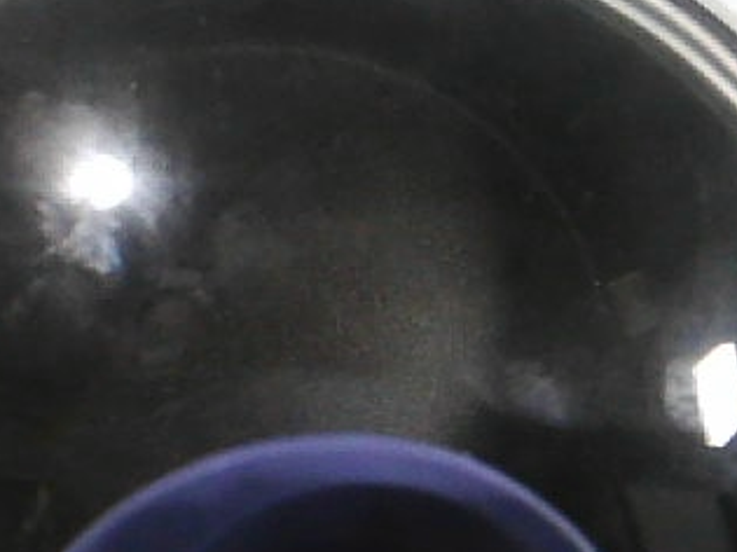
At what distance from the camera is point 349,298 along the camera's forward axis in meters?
0.215

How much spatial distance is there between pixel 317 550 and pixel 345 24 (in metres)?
0.114

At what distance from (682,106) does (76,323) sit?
11.2 cm

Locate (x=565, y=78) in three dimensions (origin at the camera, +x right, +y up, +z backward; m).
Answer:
(0.031, 0.031, -0.182)

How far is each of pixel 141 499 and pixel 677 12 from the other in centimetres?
8.8

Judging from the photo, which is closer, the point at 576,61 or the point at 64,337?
the point at 576,61

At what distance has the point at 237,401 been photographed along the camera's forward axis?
0.696 feet

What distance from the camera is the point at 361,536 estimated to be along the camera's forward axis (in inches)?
3.81

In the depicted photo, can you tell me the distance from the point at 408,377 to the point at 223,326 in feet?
0.119

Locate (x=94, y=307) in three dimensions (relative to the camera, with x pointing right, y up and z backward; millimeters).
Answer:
(-50, -6, -207)

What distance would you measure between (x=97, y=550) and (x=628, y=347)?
0.460 ft

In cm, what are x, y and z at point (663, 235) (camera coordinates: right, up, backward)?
(5.0, 0.7, -20.0)

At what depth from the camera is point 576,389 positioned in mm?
218

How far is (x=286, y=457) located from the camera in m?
0.095

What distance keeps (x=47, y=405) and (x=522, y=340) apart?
0.295 feet

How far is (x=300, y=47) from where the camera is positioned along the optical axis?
7.95 inches

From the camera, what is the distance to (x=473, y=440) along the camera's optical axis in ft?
0.714

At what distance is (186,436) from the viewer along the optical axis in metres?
0.211

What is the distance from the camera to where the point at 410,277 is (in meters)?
0.218

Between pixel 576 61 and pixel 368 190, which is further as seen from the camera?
pixel 368 190

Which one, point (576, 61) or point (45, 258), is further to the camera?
point (45, 258)
